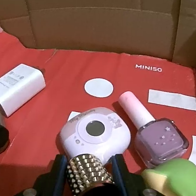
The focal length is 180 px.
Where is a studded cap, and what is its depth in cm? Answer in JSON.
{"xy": [91, 181], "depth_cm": 8.9}
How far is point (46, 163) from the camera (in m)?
0.139
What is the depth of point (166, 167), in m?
0.098
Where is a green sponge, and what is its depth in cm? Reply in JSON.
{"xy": [179, 183], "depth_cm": 8.6}
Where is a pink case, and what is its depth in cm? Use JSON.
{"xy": [95, 133], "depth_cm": 12.7}
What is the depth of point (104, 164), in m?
0.121
